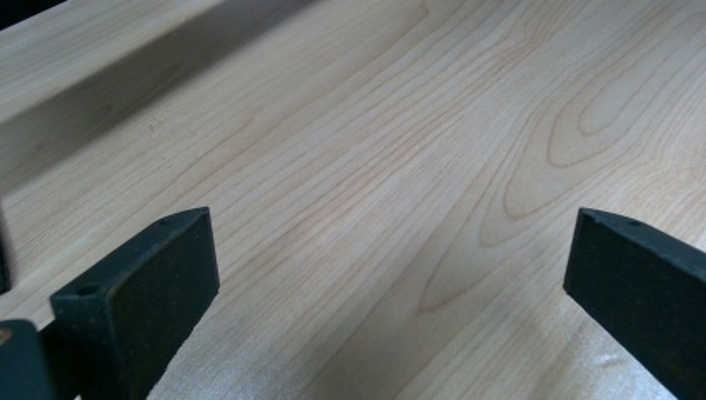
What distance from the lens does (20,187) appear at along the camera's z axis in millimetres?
159

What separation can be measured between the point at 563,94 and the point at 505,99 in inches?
0.82

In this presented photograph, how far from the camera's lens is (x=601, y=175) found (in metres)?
0.110

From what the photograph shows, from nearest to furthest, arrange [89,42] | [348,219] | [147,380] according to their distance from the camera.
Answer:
[147,380] < [348,219] < [89,42]

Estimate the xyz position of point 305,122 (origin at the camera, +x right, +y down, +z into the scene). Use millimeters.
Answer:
(-20, -33, 151)

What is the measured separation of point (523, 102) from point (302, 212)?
92mm

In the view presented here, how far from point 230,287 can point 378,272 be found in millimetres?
46

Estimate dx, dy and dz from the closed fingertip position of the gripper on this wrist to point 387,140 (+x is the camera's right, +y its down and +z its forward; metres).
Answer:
(0.003, -0.030, 0.023)

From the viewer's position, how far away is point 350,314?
0.099 metres

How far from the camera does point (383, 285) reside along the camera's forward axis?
0.102 metres

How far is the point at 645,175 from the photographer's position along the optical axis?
10.8cm

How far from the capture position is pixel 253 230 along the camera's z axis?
12.2 centimetres

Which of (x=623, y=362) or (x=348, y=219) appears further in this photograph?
(x=348, y=219)

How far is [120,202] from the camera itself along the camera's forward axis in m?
0.142

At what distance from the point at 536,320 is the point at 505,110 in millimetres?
79

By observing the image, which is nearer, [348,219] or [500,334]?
[500,334]

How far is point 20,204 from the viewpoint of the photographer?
152 millimetres

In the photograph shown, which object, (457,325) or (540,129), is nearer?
(457,325)

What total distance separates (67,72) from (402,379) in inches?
10.39

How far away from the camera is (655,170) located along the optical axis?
108 millimetres

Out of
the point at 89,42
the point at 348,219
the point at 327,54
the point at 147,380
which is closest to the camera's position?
the point at 147,380

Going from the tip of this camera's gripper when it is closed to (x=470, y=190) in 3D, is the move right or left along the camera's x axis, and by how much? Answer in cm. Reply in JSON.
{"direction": "right", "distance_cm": 2.8}

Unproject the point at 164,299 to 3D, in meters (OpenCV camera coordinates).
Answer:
(-0.035, 0.018, 0.067)

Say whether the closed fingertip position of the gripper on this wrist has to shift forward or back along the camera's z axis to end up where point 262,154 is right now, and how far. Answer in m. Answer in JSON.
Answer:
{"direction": "forward", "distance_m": 0.031}

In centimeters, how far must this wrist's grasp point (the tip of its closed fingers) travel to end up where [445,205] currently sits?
2.0

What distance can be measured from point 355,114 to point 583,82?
0.289 ft

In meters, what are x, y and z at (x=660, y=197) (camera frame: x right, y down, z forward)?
(0.088, -0.001, 0.103)
